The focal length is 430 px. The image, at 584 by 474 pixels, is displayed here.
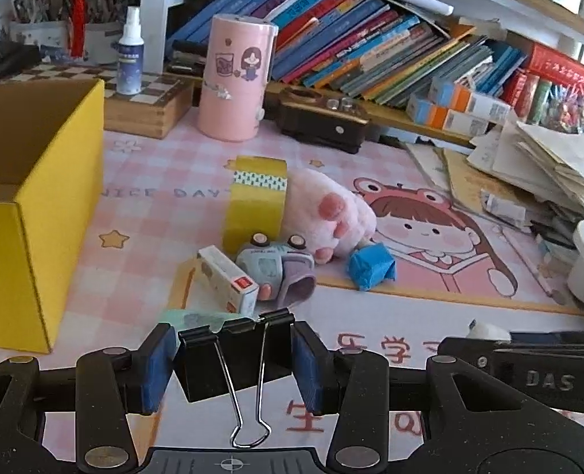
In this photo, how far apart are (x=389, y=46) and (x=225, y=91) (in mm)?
328

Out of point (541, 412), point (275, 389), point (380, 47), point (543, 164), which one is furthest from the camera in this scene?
point (380, 47)

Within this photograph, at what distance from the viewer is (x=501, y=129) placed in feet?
2.269

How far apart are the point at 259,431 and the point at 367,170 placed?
41.1cm

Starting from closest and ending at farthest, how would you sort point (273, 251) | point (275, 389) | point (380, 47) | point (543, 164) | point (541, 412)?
point (541, 412) → point (275, 389) → point (273, 251) → point (543, 164) → point (380, 47)

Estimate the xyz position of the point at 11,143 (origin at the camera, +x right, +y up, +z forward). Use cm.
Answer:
(-26.6, 9.1, 34.0)

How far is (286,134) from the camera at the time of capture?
0.608 metres

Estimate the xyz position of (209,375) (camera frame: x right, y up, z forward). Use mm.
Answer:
(-26, -45, 131)

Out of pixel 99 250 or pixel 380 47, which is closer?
pixel 99 250

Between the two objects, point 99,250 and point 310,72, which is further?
point 310,72

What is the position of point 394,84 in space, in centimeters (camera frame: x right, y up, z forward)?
(18.6, 26.4, 70.4)

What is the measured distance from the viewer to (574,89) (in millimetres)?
687

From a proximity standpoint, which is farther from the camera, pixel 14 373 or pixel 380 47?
pixel 380 47

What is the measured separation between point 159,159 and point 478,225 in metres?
0.404

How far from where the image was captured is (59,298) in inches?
10.03

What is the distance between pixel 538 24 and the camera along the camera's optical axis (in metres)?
0.767

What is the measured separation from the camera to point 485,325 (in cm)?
22.3

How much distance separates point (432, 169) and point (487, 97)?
193 millimetres

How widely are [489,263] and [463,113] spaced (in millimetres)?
338

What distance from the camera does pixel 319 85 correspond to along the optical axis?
0.714 m

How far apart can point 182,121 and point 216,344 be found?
0.511 meters

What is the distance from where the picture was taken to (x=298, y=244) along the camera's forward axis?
326mm

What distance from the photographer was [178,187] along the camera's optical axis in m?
0.434
